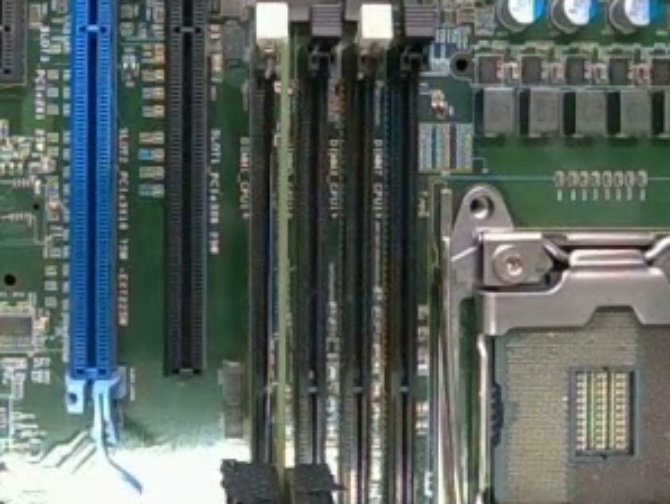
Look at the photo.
1. processor socket visible? Return a boolean.
true
2. How far is point [275, 109] from me, looking through this camera? Answer in m. No need to be exact.
Maybe 0.20 metres.
3. From the viewpoint of this shot, is point [405, 23] under 0.09 metres away? Return a boolean.
false
